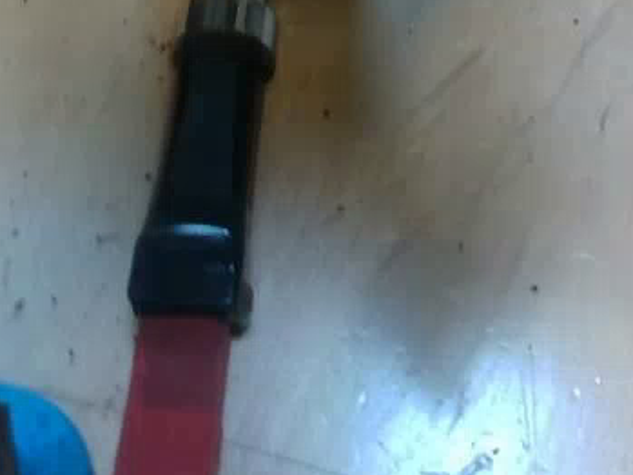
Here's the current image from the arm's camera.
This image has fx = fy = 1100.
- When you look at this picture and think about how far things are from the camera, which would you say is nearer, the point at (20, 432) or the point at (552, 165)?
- The point at (20, 432) is nearer.
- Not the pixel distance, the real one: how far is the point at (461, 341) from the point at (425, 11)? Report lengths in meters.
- Straight line: 0.091 m.
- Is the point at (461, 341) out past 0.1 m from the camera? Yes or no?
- yes
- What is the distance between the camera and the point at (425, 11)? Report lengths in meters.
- I'd say 0.296 m.
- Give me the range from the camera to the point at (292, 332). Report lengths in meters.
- Looks like 0.273 m.
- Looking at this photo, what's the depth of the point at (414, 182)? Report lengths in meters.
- 0.283 m from the camera.
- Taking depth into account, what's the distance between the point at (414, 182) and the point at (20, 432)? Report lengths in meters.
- Estimated: 0.113 m.
